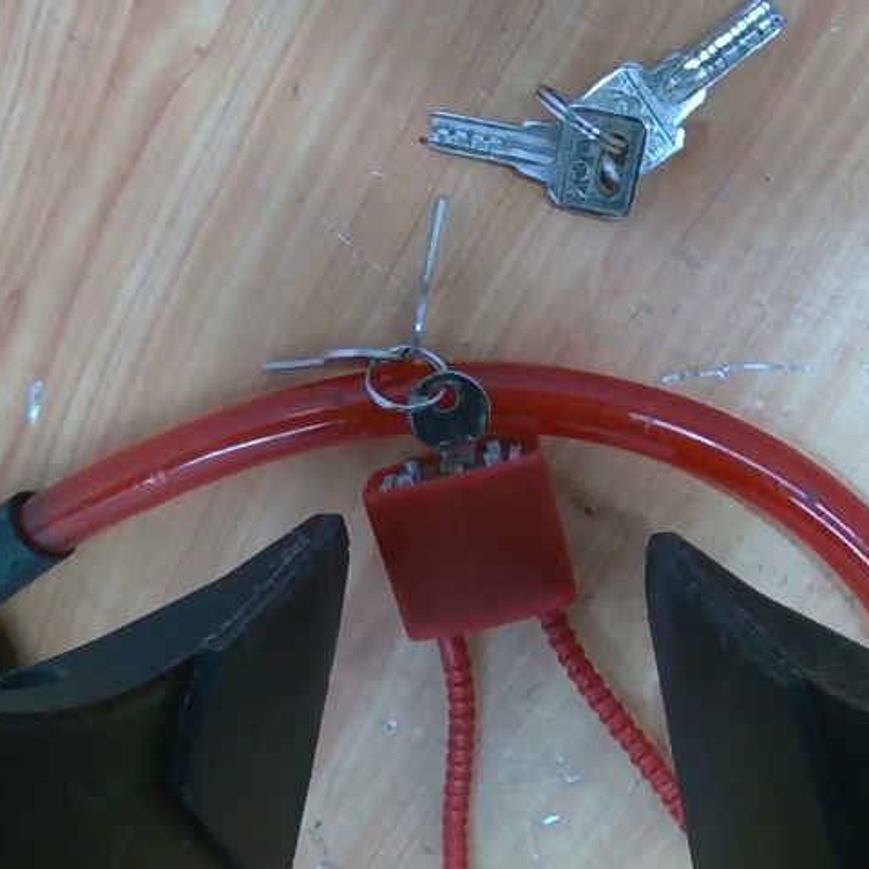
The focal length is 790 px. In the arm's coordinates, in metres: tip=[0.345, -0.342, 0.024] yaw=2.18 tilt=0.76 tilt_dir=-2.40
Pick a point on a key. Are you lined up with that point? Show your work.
Key: at (549, 152)
Where the gripper would land if lowered straight down: (493, 539)
Offset right in the picture ≈ 0.009 m
Offset up in the picture ≈ 0.072 m
Picture right, in the arm's axes = (cos(yaw), sin(yaw)) = (cos(2.18), sin(2.18)) = (-0.572, 0.820)
Picture up, in the arm's axes = (-sin(yaw), cos(yaw)) = (-0.820, -0.572)
Move = offset right × picture right + offset up × picture up = 0.009 × (-0.572, 0.820) + 0.072 × (-0.820, -0.572) = (-0.064, -0.034) m
Target = tip + move = (0.345, -0.342) + (-0.064, -0.034) = (0.281, -0.376) m
Length of the move = √((-0.064)² + (-0.034)²) = 0.072 m
Lined up (within 0.02 m)? 0.072 ≥ 0.02, so no
